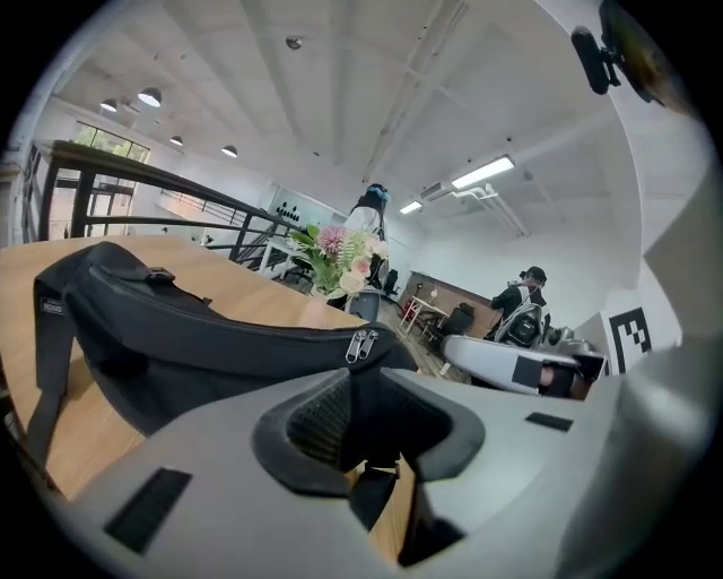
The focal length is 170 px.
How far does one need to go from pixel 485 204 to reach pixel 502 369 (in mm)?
3332

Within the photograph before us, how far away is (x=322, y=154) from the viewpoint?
444.8 centimetres

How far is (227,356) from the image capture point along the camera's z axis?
113 mm

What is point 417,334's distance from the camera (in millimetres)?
3777

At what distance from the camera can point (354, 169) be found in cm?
466.7

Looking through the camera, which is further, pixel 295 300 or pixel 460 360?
pixel 295 300

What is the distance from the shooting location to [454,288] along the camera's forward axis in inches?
143.88

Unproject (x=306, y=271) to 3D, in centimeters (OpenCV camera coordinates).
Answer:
(-121.5, -33.8, 359.8)

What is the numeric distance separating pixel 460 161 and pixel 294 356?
148.82 inches

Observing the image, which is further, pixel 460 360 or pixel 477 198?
pixel 477 198

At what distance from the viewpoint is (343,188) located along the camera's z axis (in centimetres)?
520.1

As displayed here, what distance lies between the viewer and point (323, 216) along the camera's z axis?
593.9cm

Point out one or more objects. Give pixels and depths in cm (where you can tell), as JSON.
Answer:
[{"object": "pulls", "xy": [357, 347], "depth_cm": 15.6}, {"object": "person", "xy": [522, 311]}]

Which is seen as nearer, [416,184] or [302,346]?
[302,346]

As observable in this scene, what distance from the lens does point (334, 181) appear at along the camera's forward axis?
511.9 cm

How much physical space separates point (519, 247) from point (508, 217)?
0.604 m

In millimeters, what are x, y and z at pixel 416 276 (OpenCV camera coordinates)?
(1649, -339, 5095)

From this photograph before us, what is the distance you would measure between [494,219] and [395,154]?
8.423ft
